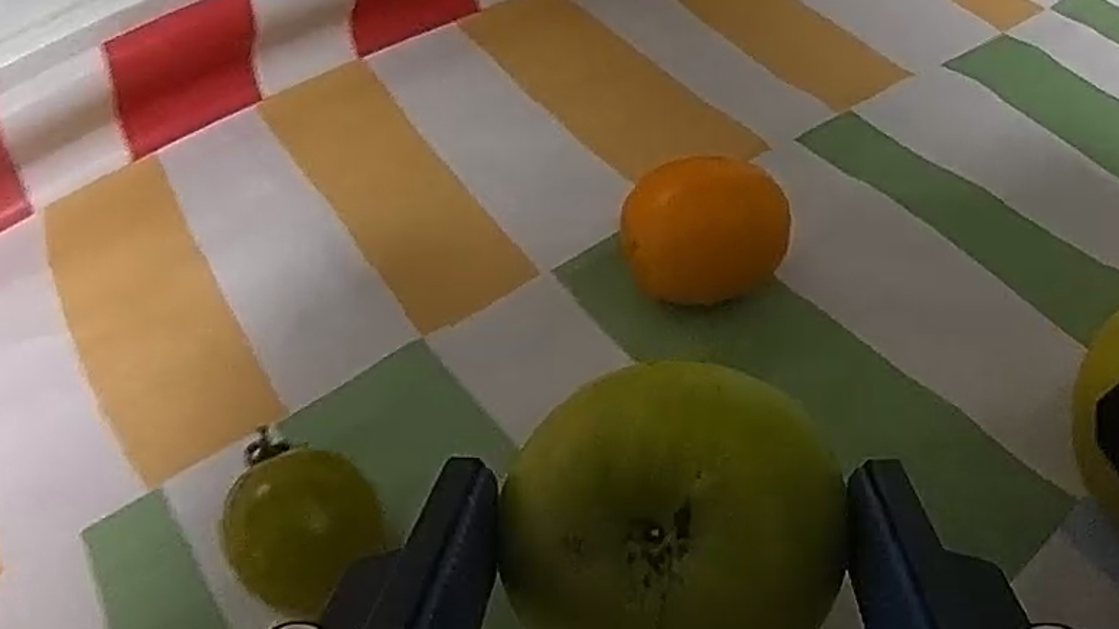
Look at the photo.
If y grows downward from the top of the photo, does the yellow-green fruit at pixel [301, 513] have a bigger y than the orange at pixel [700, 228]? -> Yes
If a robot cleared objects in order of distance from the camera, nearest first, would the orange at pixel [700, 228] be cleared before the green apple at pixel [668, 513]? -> No
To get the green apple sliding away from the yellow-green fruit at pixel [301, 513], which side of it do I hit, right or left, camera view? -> Left
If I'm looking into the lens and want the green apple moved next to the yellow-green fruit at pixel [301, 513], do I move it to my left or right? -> Right
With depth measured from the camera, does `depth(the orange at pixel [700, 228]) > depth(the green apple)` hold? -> Yes
